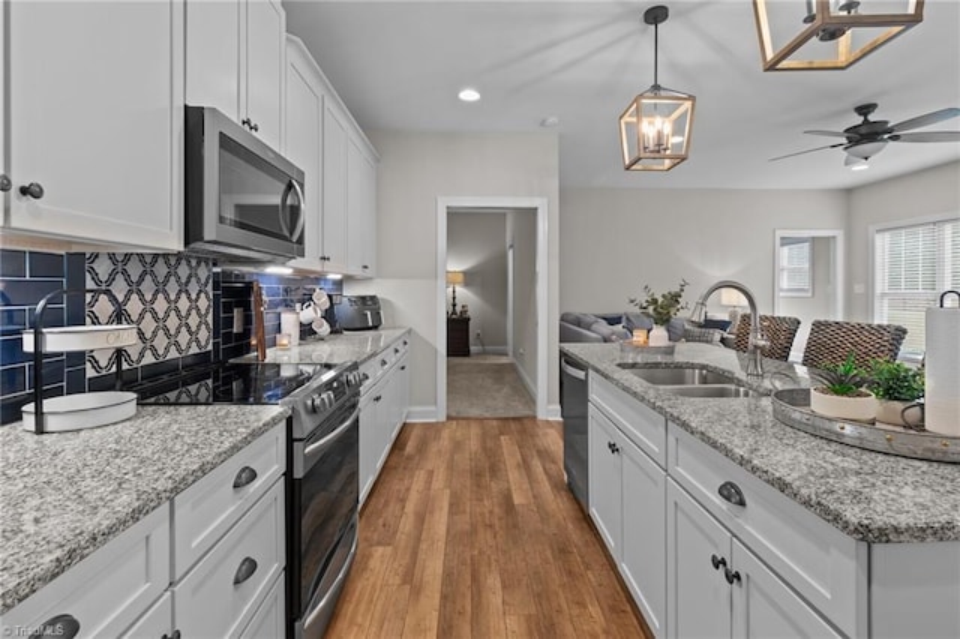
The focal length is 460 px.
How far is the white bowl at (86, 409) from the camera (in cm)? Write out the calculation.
Opposite edges: (22, 418), (137, 404)
Physical size ~ 27.4 cm
Size in pixels = sqrt((137 - 22)**2 + (418 - 404)**2) = 116 px
Depth = focal length * physical size / size in pixels = 460 * 27.4 / 116 = 108.7 cm
